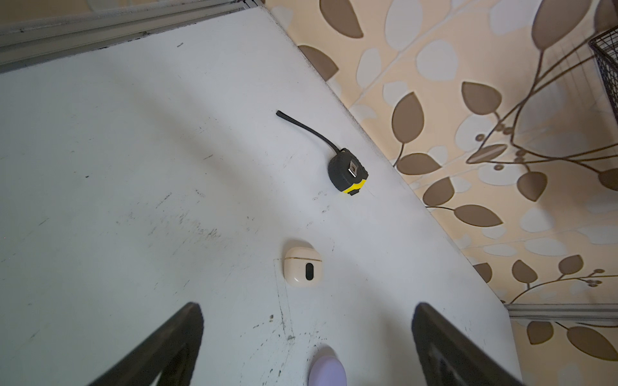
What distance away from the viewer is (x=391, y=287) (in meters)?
0.386

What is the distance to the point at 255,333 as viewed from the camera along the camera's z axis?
224 millimetres

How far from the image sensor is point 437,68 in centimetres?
42.6

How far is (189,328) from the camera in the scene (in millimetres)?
85

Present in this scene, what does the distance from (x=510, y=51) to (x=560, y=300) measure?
2.405 feet

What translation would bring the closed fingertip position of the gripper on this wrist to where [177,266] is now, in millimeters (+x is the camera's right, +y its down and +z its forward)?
(-123, 14, 107)

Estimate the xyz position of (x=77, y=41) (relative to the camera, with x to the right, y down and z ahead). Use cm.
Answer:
(-24.9, -15.2, 23.2)

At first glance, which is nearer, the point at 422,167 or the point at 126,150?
the point at 126,150

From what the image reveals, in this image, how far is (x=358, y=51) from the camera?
462 mm

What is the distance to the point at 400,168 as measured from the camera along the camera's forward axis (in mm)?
588

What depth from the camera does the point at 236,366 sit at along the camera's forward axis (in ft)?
0.670

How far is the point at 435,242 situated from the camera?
22.04 inches

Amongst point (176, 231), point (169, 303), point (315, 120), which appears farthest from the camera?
point (315, 120)

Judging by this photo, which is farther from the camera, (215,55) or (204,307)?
(215,55)

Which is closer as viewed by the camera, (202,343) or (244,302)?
(202,343)

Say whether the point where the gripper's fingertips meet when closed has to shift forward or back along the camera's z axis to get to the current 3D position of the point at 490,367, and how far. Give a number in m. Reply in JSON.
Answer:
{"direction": "back", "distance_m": 0.033}

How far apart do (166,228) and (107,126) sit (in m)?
0.107

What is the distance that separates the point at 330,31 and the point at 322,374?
563mm

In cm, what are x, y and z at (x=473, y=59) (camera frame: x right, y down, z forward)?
(30.5, -23.1, 39.7)

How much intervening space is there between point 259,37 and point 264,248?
0.365m

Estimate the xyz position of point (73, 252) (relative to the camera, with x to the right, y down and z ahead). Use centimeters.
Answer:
(-18.0, 4.3, 16.5)

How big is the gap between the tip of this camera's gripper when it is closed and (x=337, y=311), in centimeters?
23.0

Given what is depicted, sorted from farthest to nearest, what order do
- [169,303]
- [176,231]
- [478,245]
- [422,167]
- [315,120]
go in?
[478,245], [422,167], [315,120], [176,231], [169,303]

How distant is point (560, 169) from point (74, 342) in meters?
0.767

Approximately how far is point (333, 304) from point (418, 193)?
1.464ft

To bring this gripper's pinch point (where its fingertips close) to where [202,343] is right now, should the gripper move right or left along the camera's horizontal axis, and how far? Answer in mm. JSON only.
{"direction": "left", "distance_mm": 95}

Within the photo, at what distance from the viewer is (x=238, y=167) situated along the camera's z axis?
279 millimetres
